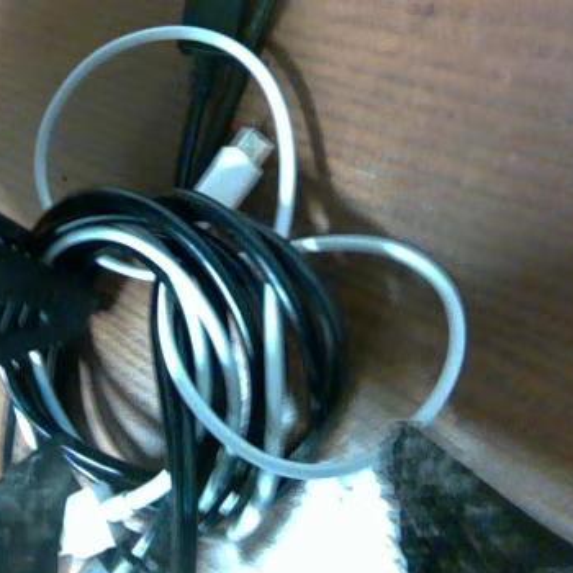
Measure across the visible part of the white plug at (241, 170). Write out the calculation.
Physical size ≈ 1.2 cm
Endpoints: (216, 153), (257, 181)
Size in pixels = √((257 - 216)² + (181 - 153)²) = 50 px
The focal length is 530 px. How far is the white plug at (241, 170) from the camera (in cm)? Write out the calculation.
Depth = focal length · physical size / size in pixels = 530 · 1.2 / 50 = 12.7 cm
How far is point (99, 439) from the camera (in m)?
0.161
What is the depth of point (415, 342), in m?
0.113
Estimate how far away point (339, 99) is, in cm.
12.2
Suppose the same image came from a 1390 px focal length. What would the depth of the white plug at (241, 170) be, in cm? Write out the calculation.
Depth = focal length · physical size / size in pixels = 1390 · 1.2 / 50 = 33.4 cm
